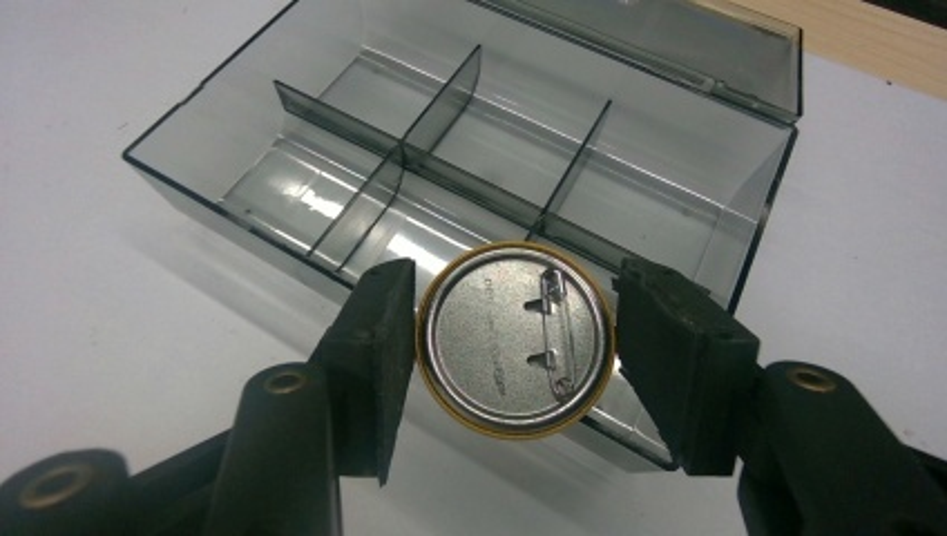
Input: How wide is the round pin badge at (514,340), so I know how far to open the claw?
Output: In reality, the round pin badge at (514,340) is 1.5 inches wide.
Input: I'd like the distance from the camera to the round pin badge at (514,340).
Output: The distance from the camera to the round pin badge at (514,340) is 3.7 inches.
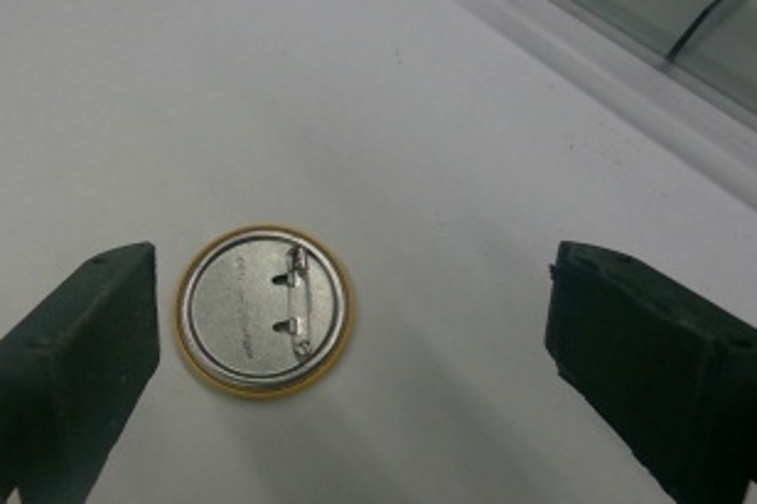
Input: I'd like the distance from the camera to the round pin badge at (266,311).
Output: The distance from the camera to the round pin badge at (266,311) is 5.2 inches.
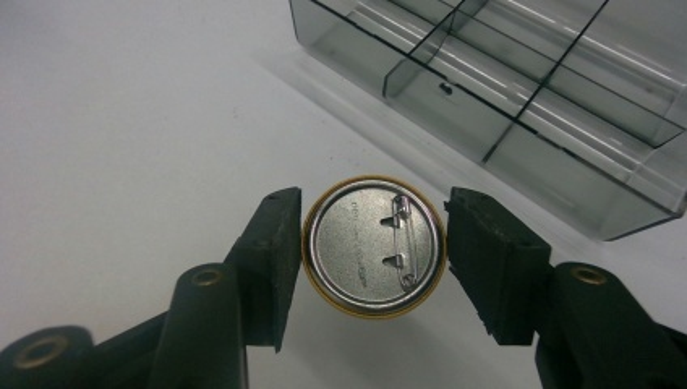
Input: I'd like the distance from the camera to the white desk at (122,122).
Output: The distance from the camera to the white desk at (122,122) is 7.3 inches.
